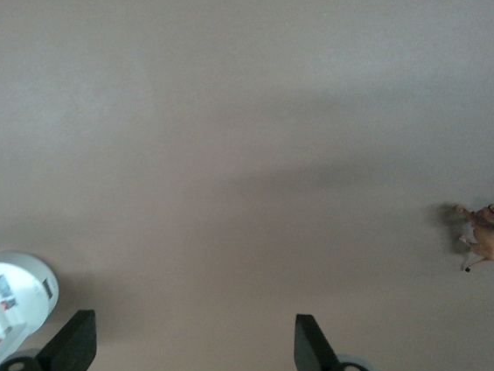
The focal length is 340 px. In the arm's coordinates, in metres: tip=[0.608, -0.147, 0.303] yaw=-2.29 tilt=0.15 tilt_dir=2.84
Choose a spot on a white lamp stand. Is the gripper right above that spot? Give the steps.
White lamp stand: pixel (5, 297)
Going straight down, the gripper lands at: (195, 200)
Gap right in the picture ≈ -0.262 m
Gap up in the picture ≈ -0.122 m
Picture right, in the arm's axes = (cos(yaw), sin(yaw)) = (cos(-2.29), sin(-2.29)) = (-0.659, -0.752)
Picture up, in the arm's axes = (-sin(yaw), cos(yaw)) = (0.752, -0.659)
Move = gap right × picture right + gap up × picture up = -0.262 × (-0.659, -0.752) + (-0.122) × (0.752, -0.659) = (0.081, 0.277) m
New position = tip + move = (0.608, -0.147) + (0.081, 0.277) = (0.689, 0.130) m
Length of the move = √(0.081² + 0.277²) = 0.289 m
Lined up (within 0.02 m)? 0.289 ≥ 0.02, so no
